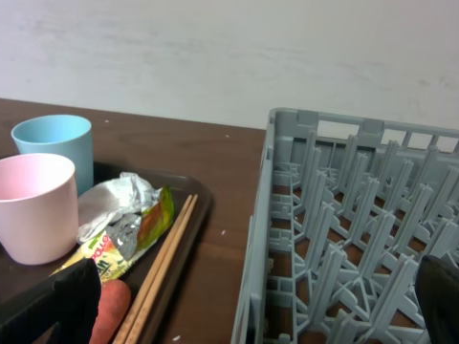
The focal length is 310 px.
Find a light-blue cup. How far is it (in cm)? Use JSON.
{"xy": [56, 134], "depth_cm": 36.0}
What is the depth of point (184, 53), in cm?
55.2
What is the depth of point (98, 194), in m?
0.343
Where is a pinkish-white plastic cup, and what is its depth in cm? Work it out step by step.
Pixel: (23, 187)
Edges: (18, 156), (29, 264)
Apparent size = sqrt((29 - 18)**2 + (264 - 156)**2) = 109 px
True size ~ 10.0 cm
Depth = focal length * true size / apparent size = 310 * 10.0 / 109 = 28.4 cm
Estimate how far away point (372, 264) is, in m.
0.297
